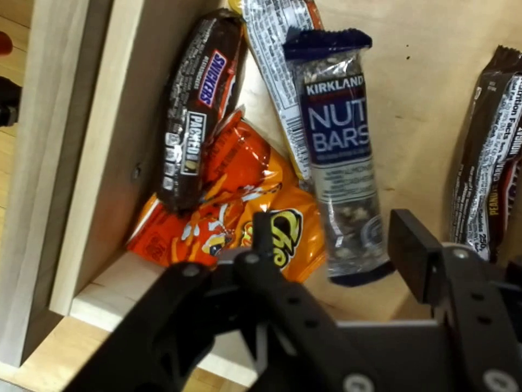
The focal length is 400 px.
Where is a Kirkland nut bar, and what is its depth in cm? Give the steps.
Location: (340, 136)
Endpoints: (325, 30), (349, 286)
Span in the image = √((349 − 325)² + (286 − 30)²) = 257 px
True span ≈ 13.8 cm
Distance = focal length × true span ÷ span in the image = 400 × 13.8 ÷ 257 = 21.5 cm
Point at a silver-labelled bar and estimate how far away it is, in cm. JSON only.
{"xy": [280, 65], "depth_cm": 21.7}
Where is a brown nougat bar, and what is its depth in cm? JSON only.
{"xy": [497, 147], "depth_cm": 21.7}
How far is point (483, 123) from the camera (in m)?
0.221
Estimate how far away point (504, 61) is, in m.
0.218
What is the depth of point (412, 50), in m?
0.231
